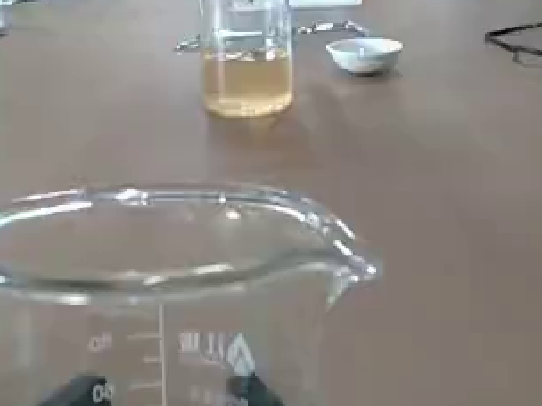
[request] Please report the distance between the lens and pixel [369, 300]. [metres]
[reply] 0.272 metres.
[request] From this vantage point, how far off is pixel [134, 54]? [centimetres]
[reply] 80.0 centimetres.
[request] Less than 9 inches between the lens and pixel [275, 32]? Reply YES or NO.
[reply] NO.
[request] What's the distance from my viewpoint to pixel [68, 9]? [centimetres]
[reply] 133.3 centimetres.
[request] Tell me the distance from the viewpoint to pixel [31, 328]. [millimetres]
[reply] 113 millimetres.
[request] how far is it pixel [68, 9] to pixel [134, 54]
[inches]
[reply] 24.6 inches.
